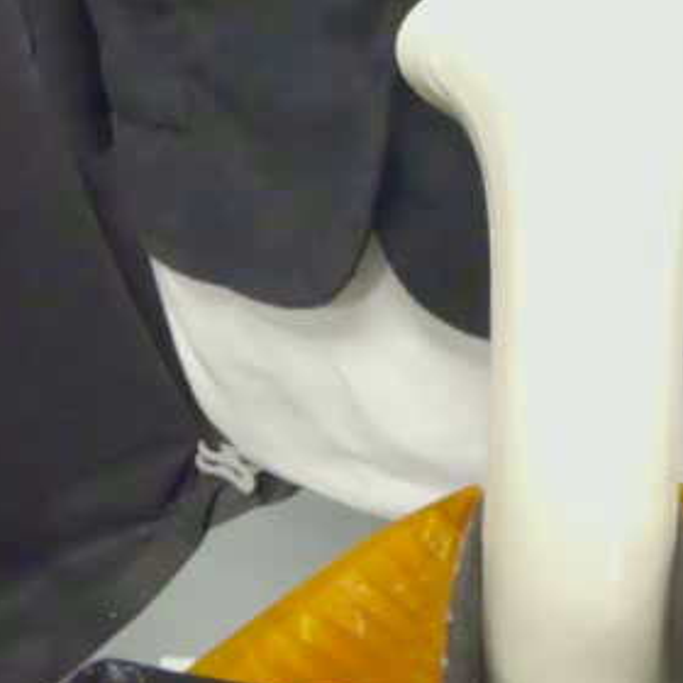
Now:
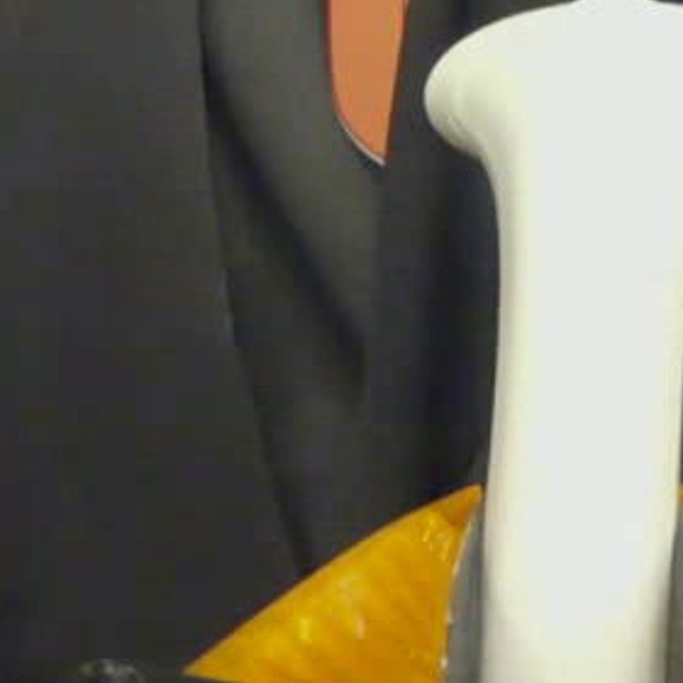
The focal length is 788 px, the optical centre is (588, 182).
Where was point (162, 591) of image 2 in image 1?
[33, 403]
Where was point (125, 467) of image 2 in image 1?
out of view
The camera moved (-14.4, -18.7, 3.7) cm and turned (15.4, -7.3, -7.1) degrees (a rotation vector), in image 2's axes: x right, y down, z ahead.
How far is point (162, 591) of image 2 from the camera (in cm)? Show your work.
Same point in image 1: (33, 403)
Lens distortion: too large to triangulate
Depth ≈ 85.0 cm
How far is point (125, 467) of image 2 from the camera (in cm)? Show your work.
Same point in image 1: out of view, so can't triangulate
Depth ≈ 79.1 cm
